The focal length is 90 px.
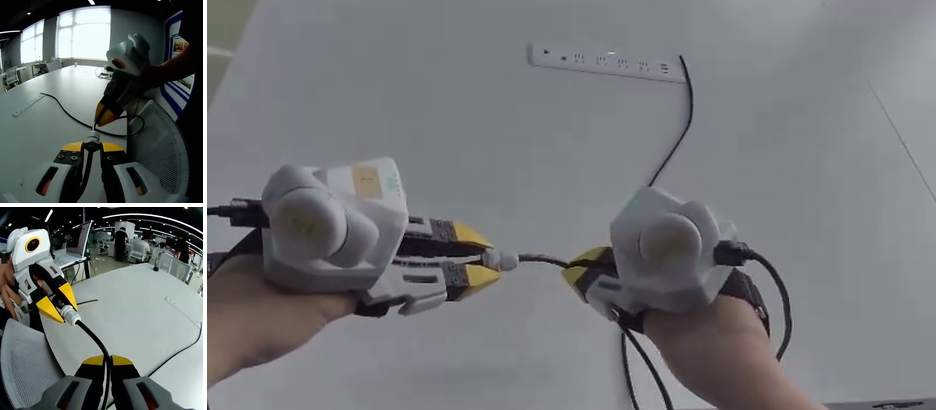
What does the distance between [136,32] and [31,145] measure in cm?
274.4

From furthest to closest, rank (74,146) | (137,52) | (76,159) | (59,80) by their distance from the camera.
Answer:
1. (59,80)
2. (137,52)
3. (74,146)
4. (76,159)

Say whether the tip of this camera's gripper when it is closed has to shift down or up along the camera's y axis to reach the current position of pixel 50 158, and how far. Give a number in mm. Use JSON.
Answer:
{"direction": "down", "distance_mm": 128}

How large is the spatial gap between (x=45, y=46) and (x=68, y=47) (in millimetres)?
1058

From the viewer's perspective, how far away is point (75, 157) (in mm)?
72

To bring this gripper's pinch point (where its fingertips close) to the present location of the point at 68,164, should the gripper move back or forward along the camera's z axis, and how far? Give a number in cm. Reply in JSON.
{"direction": "back", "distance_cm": 5.4}

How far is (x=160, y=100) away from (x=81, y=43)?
8.994 feet

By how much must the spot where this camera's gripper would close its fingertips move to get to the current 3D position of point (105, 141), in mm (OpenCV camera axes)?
(26, 90, 202)

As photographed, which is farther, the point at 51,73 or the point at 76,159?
the point at 51,73

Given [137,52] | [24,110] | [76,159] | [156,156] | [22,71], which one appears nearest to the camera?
[76,159]

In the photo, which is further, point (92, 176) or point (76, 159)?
point (92, 176)

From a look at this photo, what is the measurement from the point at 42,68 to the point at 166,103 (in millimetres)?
3955

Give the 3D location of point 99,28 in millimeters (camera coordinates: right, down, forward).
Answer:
(29, -2079, 1916)

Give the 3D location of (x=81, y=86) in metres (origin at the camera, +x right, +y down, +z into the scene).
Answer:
(-0.176, -0.140, 0.786)

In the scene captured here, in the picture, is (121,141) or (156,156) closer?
(156,156)

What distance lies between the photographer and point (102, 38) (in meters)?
2.062

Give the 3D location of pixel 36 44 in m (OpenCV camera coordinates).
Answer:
(-2.627, -2.457, 2.429)

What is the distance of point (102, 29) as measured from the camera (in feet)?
6.302

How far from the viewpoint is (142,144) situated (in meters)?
0.271

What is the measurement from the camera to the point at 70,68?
5.469 feet

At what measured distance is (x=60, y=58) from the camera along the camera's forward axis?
2568 millimetres

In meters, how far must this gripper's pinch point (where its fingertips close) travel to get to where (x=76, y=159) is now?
0.047

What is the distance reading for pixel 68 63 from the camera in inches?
100.61

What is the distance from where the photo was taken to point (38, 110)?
16.27 inches

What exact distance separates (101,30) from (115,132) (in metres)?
2.659

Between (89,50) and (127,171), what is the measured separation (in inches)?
108.64

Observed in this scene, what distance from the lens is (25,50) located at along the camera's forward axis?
8.646ft
